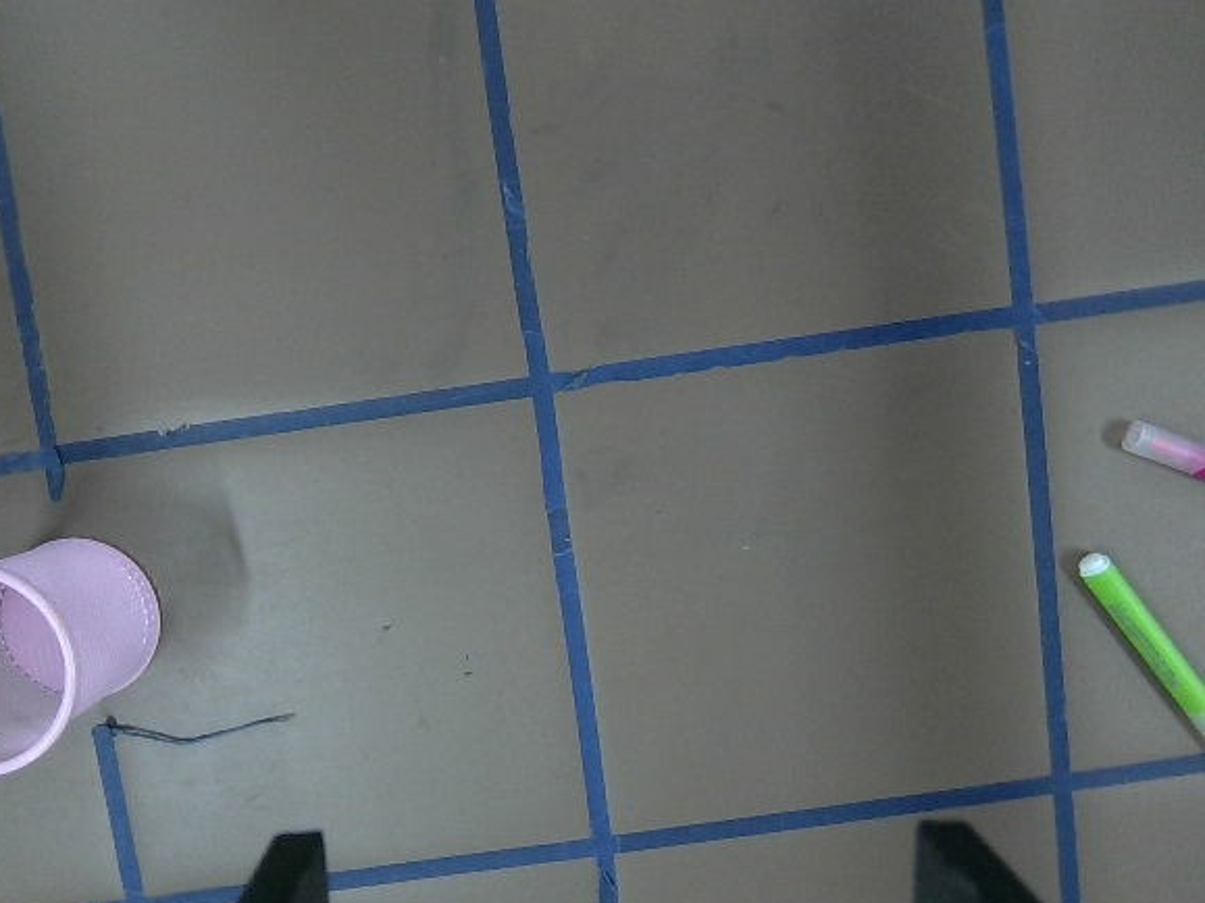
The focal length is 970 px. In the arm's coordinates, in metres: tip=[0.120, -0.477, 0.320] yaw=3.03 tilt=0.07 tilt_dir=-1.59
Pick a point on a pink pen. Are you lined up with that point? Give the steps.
Pink pen: at (1160, 446)
Spot straight below the gripper: (574, 587)
Gap right in the picture ≈ 0.288 m
Gap up in the picture ≈ 0.063 m
Picture right, in the arm's axes = (cos(yaw), sin(yaw)) = (cos(3.03), sin(3.03)) = (-0.994, 0.111)
Picture up, in the arm's axes = (-sin(yaw), cos(yaw)) = (-0.111, -0.994)
Move = gap right × picture right + gap up × picture up = 0.288 × (-0.994, 0.111) + 0.063 × (-0.111, -0.994) = (-0.293, -0.031) m
Target = tip + move = (0.120, -0.477) + (-0.293, -0.031) = (-0.173, -0.508) m
Length of the move = √((-0.293)² + (-0.031)²) = 0.295 m
Lined up (within 0.02 m)? 0.295 ≥ 0.02, so no
